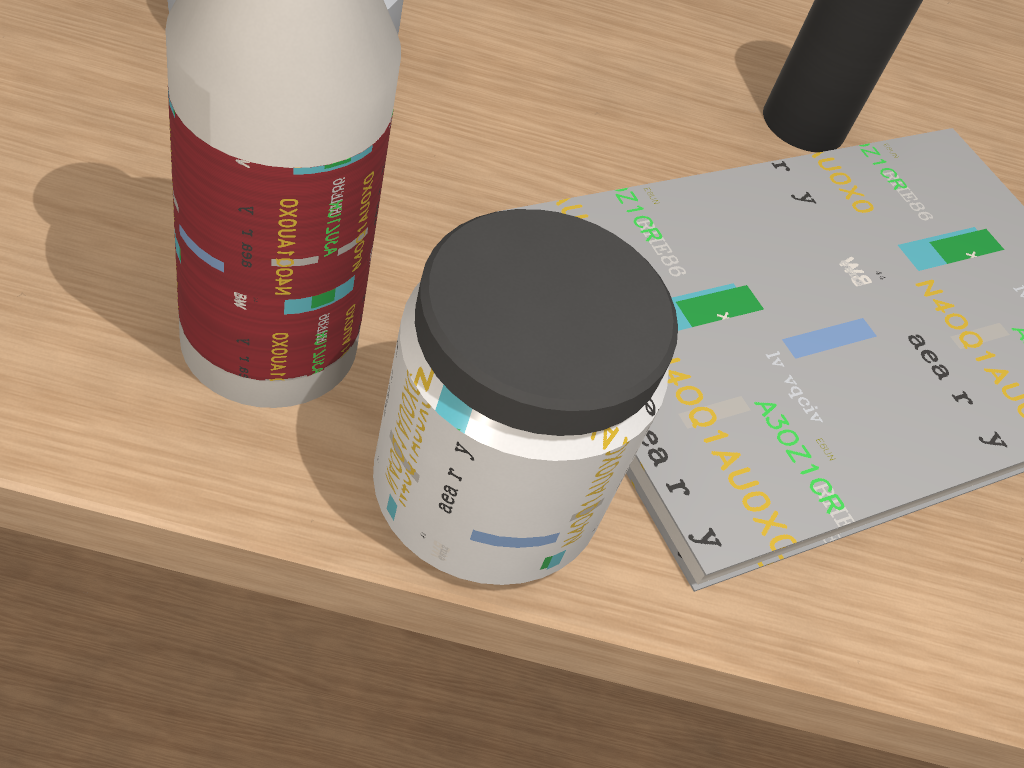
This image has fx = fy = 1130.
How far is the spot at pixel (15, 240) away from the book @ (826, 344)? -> It comes to 29.8 centimeters.
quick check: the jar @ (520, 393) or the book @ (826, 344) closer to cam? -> That would be the jar.
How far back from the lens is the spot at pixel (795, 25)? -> Somewhere near 58.2 centimeters.
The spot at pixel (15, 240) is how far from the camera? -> 39.7 centimeters or so.
